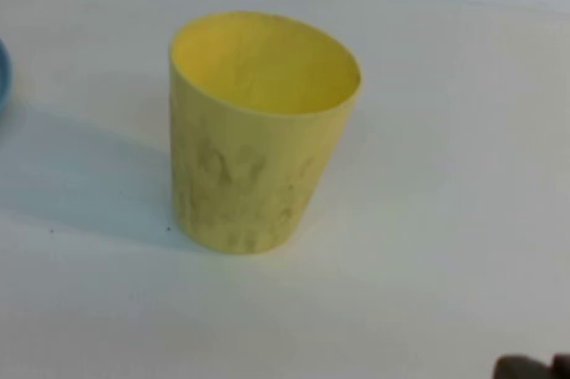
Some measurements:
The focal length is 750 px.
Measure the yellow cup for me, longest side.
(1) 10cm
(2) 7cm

1

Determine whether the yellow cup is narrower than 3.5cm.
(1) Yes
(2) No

2

